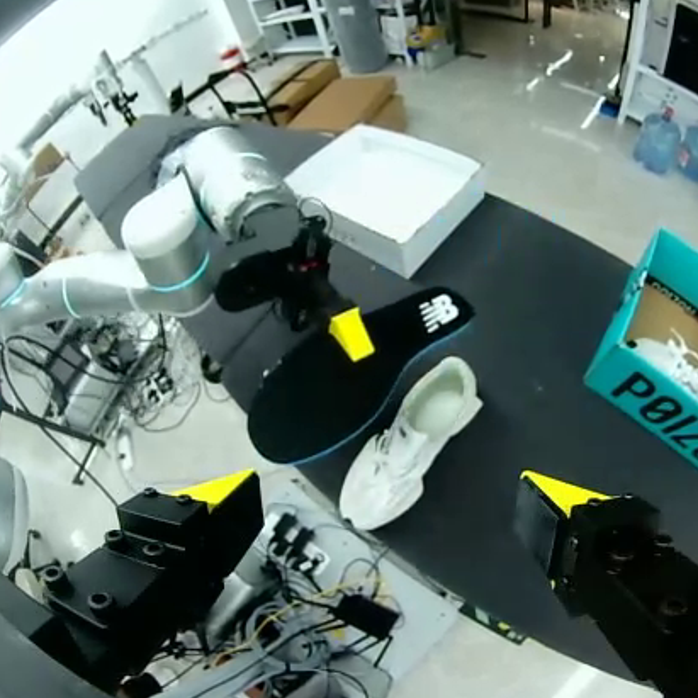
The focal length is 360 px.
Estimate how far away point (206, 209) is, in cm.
35.8
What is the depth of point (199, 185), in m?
0.358
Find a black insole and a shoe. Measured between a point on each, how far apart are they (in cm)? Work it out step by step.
Black insole: pixel (318, 399), depth ≈ 26.7 cm
Shoe: pixel (382, 484), depth ≈ 45.9 cm
Offset in the image plane ≈ 14.9 cm
Depth offset = 45.9 − 26.7 = 19.2 cm
Straight-line distance = √(offset in the image plane² + depth offset²) = √(14.9² + 19.2²) = 24.3 cm
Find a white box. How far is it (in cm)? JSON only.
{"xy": [398, 192], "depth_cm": 80.0}
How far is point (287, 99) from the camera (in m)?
1.950
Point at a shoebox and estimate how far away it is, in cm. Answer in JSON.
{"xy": [678, 291], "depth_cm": 54.9}
